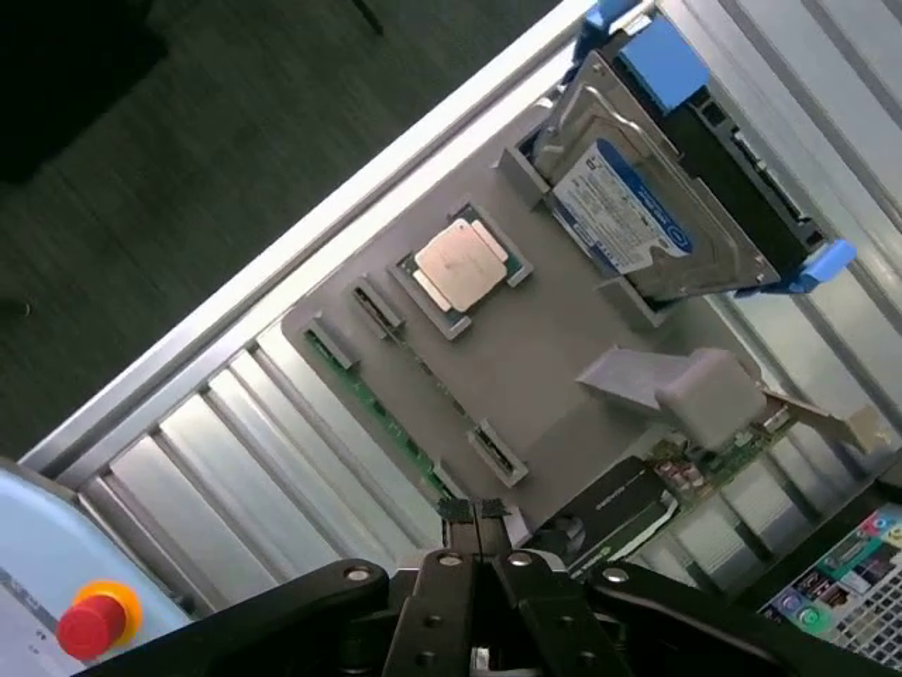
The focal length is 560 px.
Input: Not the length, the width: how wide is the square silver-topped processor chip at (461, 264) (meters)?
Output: roughly 0.044 meters
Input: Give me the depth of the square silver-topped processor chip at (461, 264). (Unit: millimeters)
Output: roughly 317 millimeters
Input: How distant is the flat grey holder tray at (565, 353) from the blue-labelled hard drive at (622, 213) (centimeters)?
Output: roughly 10.7 centimeters
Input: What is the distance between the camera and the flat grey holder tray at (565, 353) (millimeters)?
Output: roughly 334 millimeters
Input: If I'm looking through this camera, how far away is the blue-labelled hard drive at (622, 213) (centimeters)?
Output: roughly 24.8 centimeters
